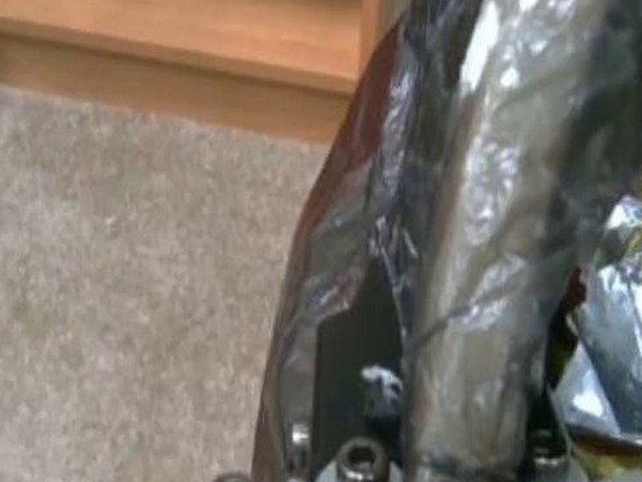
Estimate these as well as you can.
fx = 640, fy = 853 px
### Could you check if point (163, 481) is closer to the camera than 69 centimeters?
yes

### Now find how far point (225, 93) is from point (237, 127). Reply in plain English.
In the real scene, point (237, 127) and point (225, 93) are separated by 2.9 centimeters, point to point.

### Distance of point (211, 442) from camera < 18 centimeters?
no

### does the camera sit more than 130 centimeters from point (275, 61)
no

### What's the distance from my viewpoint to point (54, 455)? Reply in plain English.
The depth of point (54, 455) is 42.5 centimeters.

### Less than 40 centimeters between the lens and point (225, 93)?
no

